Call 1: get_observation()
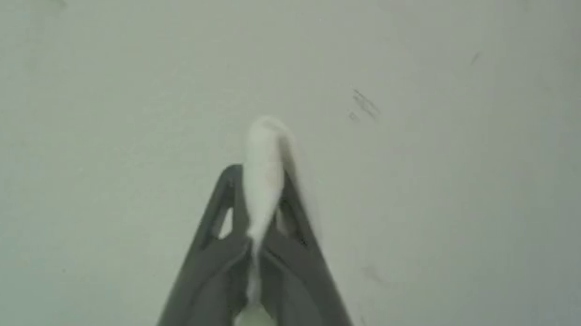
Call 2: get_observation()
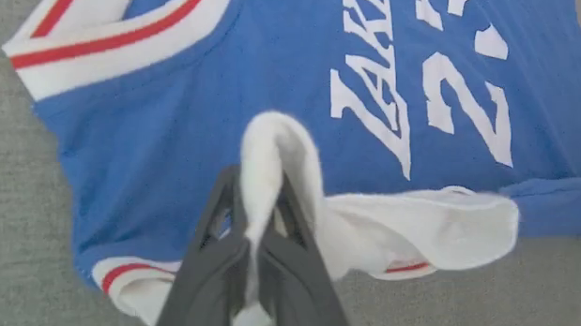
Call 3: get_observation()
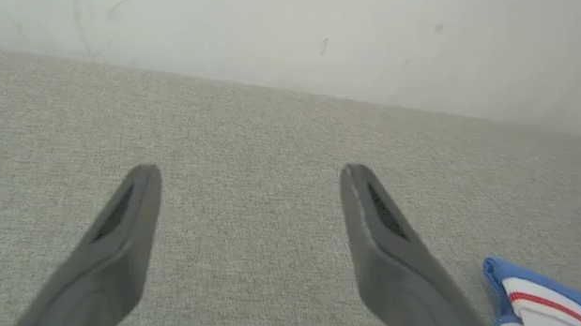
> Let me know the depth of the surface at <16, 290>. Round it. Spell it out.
eighteen centimetres
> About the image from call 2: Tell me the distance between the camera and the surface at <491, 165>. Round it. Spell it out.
thirty centimetres
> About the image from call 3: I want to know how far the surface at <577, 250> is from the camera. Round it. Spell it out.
thirty centimetres
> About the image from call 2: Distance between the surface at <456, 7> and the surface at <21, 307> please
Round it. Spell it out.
thirty-one centimetres
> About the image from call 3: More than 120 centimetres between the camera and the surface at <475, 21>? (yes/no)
no
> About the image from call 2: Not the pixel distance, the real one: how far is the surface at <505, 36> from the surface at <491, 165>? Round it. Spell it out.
eleven centimetres
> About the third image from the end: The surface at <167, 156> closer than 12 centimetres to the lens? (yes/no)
no
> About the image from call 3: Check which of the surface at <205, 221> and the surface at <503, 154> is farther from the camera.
the surface at <503, 154>
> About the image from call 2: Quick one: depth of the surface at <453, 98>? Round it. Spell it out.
twenty-nine centimetres
